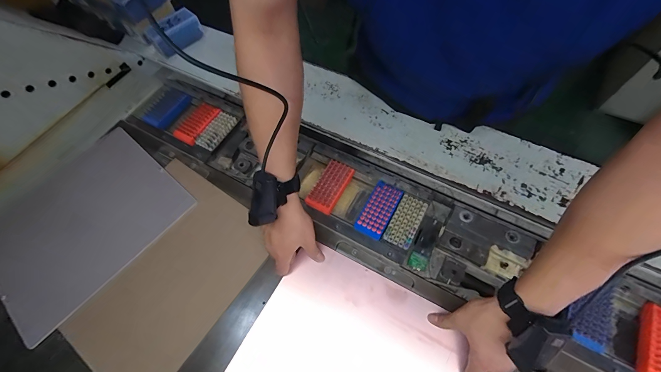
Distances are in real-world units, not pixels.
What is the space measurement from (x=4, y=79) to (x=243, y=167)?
47.9 centimetres

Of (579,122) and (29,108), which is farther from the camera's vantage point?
(579,122)

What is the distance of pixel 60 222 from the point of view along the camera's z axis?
717 mm

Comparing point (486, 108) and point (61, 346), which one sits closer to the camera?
point (486, 108)

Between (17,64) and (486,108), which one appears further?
(17,64)

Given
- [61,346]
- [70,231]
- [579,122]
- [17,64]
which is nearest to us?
[61,346]

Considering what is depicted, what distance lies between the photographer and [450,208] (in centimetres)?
60.0

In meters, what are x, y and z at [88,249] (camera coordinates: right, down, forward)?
(-0.627, 0.165, 0.765)

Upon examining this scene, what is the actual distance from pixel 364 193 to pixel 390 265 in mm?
171

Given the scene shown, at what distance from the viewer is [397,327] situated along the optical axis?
0.482m

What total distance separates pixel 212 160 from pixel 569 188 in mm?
716

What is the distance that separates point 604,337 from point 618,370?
55 mm

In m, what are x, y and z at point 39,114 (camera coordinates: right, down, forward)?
(-0.638, -0.157, 0.650)

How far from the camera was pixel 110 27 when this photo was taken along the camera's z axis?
79.6 centimetres

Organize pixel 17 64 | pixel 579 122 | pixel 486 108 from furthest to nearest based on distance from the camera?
pixel 579 122 → pixel 17 64 → pixel 486 108

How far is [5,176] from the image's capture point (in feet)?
2.134

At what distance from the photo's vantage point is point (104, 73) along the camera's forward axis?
2.375 feet

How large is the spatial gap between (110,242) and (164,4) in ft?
2.207

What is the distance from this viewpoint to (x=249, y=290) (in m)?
0.530

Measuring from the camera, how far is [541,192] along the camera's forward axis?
53.0cm

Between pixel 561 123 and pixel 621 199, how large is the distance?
1.630 metres

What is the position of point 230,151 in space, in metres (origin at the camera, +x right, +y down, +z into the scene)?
(-0.231, -0.081, 0.685)

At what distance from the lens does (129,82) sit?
0.785 metres
